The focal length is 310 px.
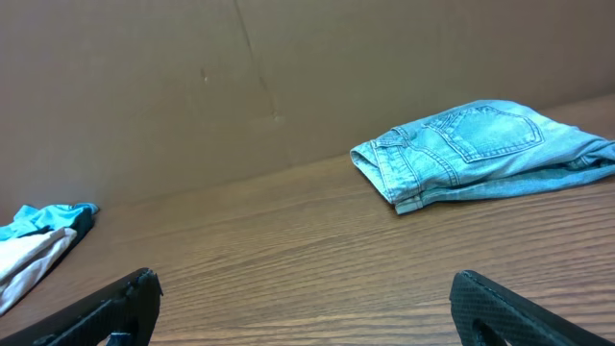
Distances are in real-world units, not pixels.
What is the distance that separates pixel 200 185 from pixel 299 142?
24.7 centimetres

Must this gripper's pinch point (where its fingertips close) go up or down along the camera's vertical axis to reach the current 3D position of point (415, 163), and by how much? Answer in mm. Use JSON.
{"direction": "up", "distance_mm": 45}

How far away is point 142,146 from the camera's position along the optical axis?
2.146ft

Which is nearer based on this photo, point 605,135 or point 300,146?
point 605,135

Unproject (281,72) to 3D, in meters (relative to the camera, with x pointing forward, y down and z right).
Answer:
(0.558, -0.178, -0.042)

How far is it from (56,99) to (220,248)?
0.47 metres

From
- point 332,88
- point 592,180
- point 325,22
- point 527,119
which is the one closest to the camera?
point 592,180

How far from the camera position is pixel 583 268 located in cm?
27.1

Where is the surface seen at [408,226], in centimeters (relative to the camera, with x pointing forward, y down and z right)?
(38.7, 6.8, 12.9)

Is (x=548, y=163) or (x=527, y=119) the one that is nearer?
(x=548, y=163)

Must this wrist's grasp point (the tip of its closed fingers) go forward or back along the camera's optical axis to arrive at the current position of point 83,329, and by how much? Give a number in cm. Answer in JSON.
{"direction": "back", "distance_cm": 3.1}

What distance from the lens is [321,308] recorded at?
1.030 ft

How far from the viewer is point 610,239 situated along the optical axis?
0.29 m

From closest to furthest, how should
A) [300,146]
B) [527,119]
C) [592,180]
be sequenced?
[592,180] < [527,119] < [300,146]

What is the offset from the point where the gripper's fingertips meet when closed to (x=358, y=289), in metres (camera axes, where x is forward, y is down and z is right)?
(0.227, 0.087, 0.056)

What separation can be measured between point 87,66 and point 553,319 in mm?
721

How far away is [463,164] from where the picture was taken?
38.1 centimetres

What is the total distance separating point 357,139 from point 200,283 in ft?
1.25

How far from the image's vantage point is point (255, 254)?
0.43m

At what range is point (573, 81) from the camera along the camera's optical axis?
0.54 metres

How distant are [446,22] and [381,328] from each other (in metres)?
0.47

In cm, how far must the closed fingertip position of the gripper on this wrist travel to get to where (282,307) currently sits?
26.1

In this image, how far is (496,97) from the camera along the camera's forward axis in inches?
21.98

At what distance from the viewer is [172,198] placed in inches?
27.37

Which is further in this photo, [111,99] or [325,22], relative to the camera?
[111,99]

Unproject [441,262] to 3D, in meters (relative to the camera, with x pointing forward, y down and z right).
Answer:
(0.321, 0.094, 0.142)

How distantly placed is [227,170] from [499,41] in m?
0.56
